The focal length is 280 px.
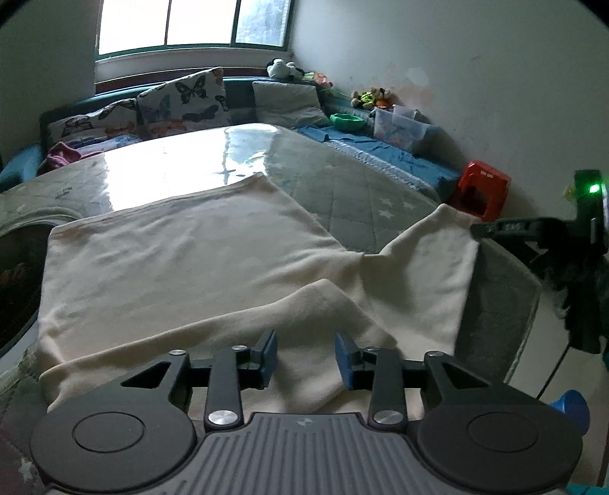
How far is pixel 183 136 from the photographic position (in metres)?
0.497

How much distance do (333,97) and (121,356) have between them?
2467 millimetres

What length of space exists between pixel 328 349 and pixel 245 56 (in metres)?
2.879

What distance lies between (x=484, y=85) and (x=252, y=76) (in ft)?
6.201

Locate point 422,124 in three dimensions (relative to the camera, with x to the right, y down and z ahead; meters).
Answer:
(0.758, -0.941, 1.563)

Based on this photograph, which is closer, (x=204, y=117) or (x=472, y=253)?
(x=472, y=253)

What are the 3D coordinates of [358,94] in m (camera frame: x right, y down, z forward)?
(0.432, -1.456, 2.017)

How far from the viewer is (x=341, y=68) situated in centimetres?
202.2

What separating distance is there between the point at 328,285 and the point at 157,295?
125 millimetres

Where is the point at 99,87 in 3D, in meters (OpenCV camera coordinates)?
(-1.435, -1.246, 1.221)

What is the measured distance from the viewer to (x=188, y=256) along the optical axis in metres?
0.223

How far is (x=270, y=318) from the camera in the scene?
0.177 metres

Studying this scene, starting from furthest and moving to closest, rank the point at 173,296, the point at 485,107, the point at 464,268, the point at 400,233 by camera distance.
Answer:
the point at 485,107 > the point at 400,233 > the point at 464,268 > the point at 173,296

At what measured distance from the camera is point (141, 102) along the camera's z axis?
123.5cm

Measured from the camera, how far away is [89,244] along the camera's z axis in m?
0.212

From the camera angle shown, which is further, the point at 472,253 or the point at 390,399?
the point at 472,253

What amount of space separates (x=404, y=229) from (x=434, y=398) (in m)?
0.276

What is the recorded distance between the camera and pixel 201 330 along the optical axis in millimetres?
165

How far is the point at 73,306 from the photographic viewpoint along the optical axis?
0.516 feet

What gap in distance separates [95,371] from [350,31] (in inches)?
106.32

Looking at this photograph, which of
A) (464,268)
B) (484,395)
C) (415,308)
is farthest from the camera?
(464,268)

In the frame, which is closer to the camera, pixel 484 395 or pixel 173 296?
pixel 484 395

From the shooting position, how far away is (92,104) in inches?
42.13
